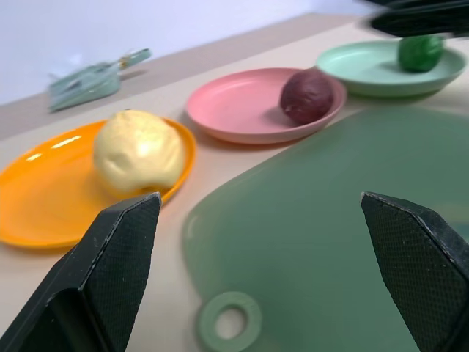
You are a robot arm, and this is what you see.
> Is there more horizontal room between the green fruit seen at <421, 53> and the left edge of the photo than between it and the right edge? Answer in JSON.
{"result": "yes"}
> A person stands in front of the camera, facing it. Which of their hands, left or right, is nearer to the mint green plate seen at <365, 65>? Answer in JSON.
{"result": "left"}
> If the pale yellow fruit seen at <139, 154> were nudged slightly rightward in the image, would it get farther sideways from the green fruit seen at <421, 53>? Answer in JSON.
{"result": "no"}
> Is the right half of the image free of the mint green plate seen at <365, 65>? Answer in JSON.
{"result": "no"}
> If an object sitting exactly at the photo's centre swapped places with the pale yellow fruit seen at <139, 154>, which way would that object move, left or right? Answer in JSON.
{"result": "left"}
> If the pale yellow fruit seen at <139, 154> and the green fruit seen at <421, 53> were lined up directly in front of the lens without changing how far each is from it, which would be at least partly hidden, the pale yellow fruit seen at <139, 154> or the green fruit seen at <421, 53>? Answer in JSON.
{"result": "the green fruit"}
